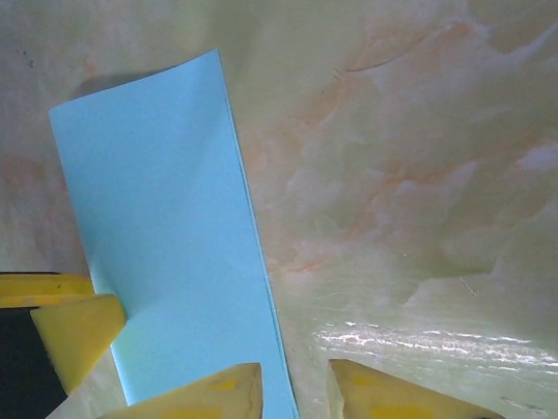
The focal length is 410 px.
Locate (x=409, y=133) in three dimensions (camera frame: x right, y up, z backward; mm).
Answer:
(35, 20, -107)

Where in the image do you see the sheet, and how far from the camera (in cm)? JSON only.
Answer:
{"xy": [159, 253], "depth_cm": 17.2}

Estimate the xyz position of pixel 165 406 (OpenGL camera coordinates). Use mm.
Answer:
(-20, -35, -71)

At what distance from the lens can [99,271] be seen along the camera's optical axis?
19.2 centimetres

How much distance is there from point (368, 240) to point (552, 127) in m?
0.05

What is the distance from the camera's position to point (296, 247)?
0.14 meters

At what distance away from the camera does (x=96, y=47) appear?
17.3 centimetres

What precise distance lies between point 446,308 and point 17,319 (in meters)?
0.14

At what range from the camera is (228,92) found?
0.454 ft

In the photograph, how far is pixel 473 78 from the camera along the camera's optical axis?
0.10 metres

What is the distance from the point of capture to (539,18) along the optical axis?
0.09 meters

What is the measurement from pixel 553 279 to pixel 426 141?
0.149 ft

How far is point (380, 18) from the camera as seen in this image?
105mm

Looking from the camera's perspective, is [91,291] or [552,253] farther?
[91,291]

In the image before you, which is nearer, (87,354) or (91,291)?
(87,354)

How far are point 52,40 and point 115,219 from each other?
0.09 m

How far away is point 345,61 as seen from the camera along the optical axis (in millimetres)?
113
